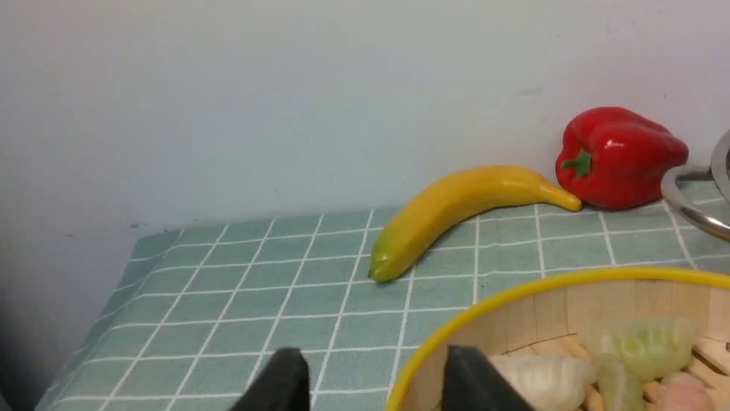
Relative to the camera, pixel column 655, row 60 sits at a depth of 53.1cm.
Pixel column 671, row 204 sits 38.9cm from the camera.
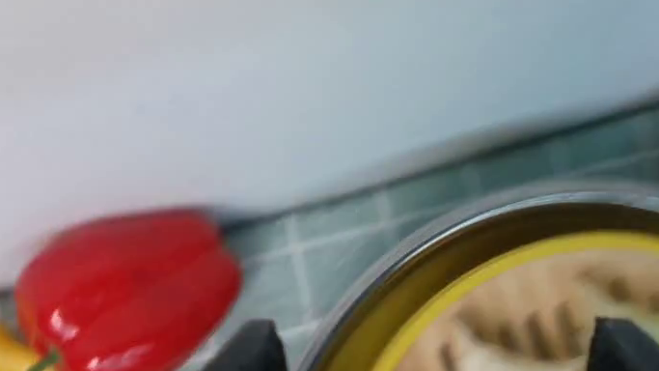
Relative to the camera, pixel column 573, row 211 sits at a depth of 35.8cm.
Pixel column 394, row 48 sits 28.9cm from the camera.
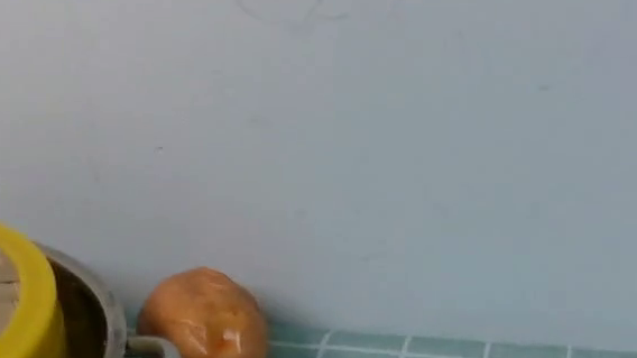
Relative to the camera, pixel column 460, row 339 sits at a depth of 58.9cm.
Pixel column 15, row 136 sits 61.2cm from the camera.
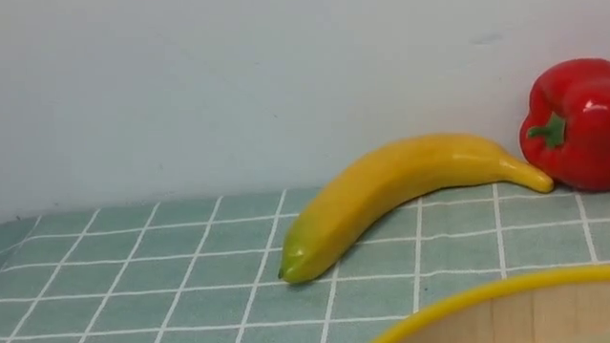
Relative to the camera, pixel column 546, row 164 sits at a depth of 55.3cm.
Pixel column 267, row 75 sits 59.6cm from the camera.
